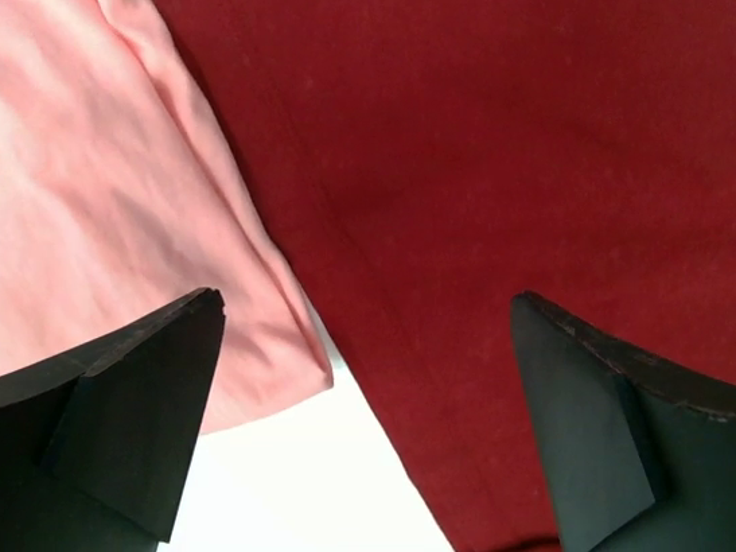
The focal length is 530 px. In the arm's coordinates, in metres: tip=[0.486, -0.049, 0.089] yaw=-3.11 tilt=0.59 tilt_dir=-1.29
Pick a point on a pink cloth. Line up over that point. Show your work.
Pink cloth: pixel (101, 205)
Where the gripper would land: (397, 226)
Error right in the picture ≈ -0.104 m
Error up in the picture ≈ 0.015 m
Picture right, in the arm's axes = (cos(yaw), sin(yaw)) = (cos(-3.11), sin(-3.11)) = (-1.000, -0.032)
Picture up, in the arm's axes = (-sin(yaw), cos(yaw)) = (0.032, -1.000)
Move = error right · picture right + error up · picture up = -0.104 · (-1.000, -0.032) + 0.015 · (0.032, -1.000) = (0.104, -0.012) m
Target = tip + move = (0.486, -0.049) + (0.104, -0.012) = (0.590, -0.061) m
Distance to move = √(0.104² + (-0.012)²) = 0.105 m
Already lined up (within 0.02 m)? 0.105 ≥ 0.02, so no
